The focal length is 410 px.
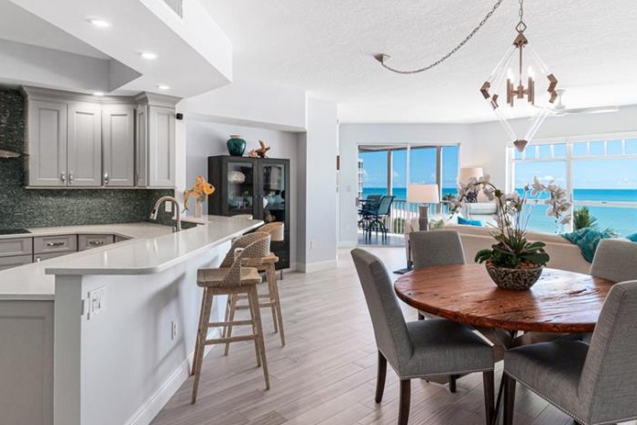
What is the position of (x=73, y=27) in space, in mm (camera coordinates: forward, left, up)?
(2591, 1494, 1141)

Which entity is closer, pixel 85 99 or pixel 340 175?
pixel 85 99

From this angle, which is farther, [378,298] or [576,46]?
[576,46]

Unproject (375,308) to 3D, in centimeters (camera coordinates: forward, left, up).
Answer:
(210, -30, -48)

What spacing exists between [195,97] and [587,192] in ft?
26.7

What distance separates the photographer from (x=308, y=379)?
2.81 meters

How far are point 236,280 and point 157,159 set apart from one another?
2.42 meters

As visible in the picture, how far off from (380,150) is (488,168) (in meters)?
2.39

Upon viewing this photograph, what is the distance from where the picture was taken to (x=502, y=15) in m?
2.91

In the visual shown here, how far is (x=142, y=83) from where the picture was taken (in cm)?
398

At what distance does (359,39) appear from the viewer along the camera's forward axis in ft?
11.6

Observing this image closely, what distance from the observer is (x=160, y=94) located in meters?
4.34

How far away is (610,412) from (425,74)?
393 centimetres

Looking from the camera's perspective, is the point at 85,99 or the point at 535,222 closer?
the point at 85,99

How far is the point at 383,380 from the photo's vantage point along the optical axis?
245cm

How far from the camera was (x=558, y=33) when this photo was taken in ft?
10.7

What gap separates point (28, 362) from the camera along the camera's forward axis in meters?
1.89

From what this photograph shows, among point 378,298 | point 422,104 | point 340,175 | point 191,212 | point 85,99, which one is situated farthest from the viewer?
point 340,175

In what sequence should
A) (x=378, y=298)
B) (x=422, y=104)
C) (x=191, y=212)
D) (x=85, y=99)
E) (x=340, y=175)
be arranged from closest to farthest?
(x=378, y=298) → (x=85, y=99) → (x=191, y=212) → (x=422, y=104) → (x=340, y=175)

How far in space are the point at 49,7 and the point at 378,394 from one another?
2.85m

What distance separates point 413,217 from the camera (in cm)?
935

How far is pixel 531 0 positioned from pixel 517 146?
3.39 feet

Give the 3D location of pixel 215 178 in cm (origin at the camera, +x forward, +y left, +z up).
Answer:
(529, 127, 44)
